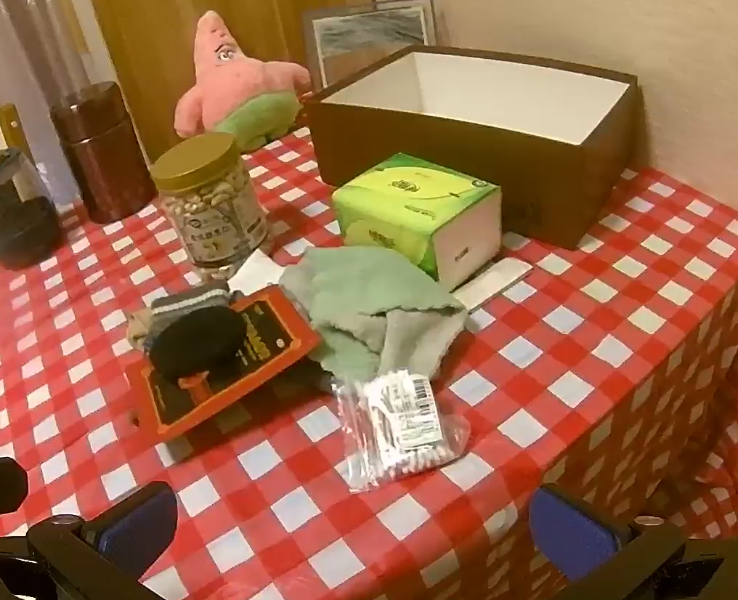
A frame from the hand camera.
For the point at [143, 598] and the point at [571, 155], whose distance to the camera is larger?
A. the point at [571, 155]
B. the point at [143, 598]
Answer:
A.
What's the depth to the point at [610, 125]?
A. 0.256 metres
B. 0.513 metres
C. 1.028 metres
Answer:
B.
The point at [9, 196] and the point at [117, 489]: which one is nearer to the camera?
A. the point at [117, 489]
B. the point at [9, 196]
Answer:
A.
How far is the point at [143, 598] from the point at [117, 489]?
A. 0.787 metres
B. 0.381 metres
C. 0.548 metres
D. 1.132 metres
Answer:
B.
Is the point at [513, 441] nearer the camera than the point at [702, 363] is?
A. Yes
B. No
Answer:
A.
